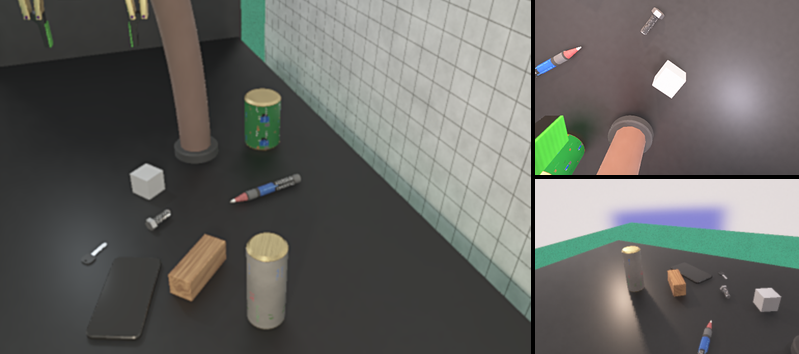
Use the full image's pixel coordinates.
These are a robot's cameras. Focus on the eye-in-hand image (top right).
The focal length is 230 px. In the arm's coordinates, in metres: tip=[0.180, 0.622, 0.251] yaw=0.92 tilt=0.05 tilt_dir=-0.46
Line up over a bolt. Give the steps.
Bolt: at (652, 20)
Where the gripper would land: (685, 19)
Offset right in the image: about -0.056 m
Offset up in the image: about 0.000 m
Image right, in the arm's axes = (cos(yaw), sin(yaw)) = (cos(0.92), sin(0.92)) = (0.606, 0.796)
Image up, in the arm's axes = (-sin(yaw), cos(yaw)) = (-0.796, 0.606)
Move = offset right * image right + offset up * image up = -0.056 * (0.606, 0.796) + 0.000 * (-0.796, 0.606) = (-0.034, -0.045) m
Goal = tip + move = (0.180, 0.622) + (-0.034, -0.045) = (0.146, 0.577) m
Distance to move = sqrt((-0.034)^2 + (-0.045)^2) = 0.056 m
Lined up to begin with (within 0.02 m)? 0.056 >= 0.02, so no
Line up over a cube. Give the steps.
Cube: at (669, 79)
Where the gripper would land: (685, 19)
Offset right in the image: about -0.029 m
Offset up in the image: about -0.094 m
Image right, in the arm's axes = (cos(yaw), sin(yaw)) = (cos(0.92), sin(0.92)) = (0.606, 0.796)
Image up, in the arm's axes = (-sin(yaw), cos(yaw)) = (-0.796, 0.606)
Move = offset right * image right + offset up * image up = -0.029 * (0.606, 0.796) + (-0.094) * (-0.796, 0.606) = (0.057, -0.080) m
Goal = tip + move = (0.180, 0.622) + (0.057, -0.080) = (0.237, 0.542) m
Distance to move = sqrt(0.057^2 + (-0.080)^2) = 0.098 m
Lined up to begin with (within 0.02 m)? 0.098 >= 0.02, so no
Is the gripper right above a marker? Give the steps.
Marker: at (546, 66)
Where the gripper would land: (685, 19)
Offset right in the image: about -0.245 m
Offset up in the image: about -0.076 m
Image right, in the arm's axes = (cos(yaw), sin(yaw)) = (cos(0.92), sin(0.92)) = (0.606, 0.796)
Image up, in the arm's axes = (-sin(yaw), cos(yaw)) = (-0.796, 0.606)
Move = offset right * image right + offset up * image up = -0.245 * (0.606, 0.796) + (-0.076) * (-0.796, 0.606) = (-0.088, -0.241) m
Goal = tip + move = (0.180, 0.622) + (-0.088, -0.241) = (0.092, 0.381) m
Distance to move = sqrt((-0.088)^2 + (-0.241)^2) = 0.257 m
Lined up (within 0.02 m)? 0.257 >= 0.02, so no
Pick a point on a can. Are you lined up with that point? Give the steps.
Can: at (557, 172)
Where the gripper would land: (685, 19)
Offset right in the image: about -0.226 m
Offset up in the image: about -0.244 m
Image right, in the arm's axes = (cos(yaw), sin(yaw)) = (cos(0.92), sin(0.92)) = (0.606, 0.796)
Image up, in the arm's axes = (-sin(yaw), cos(yaw)) = (-0.796, 0.606)
Move = offset right * image right + offset up * image up = -0.226 * (0.606, 0.796) + (-0.244) * (-0.796, 0.606) = (0.057, -0.328) m
Goal = tip + move = (0.180, 0.622) + (0.057, -0.328) = (0.237, 0.294) m
Distance to move = sqrt(0.057^2 + (-0.328)^2) = 0.333 m
Lined up (within 0.02 m)? 0.333 >= 0.02, so no
